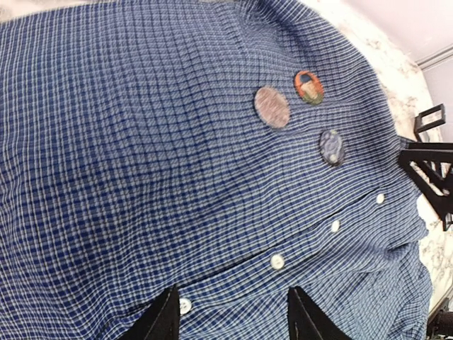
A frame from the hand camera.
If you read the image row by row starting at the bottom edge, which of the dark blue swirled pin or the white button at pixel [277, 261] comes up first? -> the white button
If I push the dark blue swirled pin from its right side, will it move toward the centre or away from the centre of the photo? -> toward the centre
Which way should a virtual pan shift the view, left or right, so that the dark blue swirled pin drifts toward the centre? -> right
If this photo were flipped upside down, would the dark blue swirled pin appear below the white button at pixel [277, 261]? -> yes
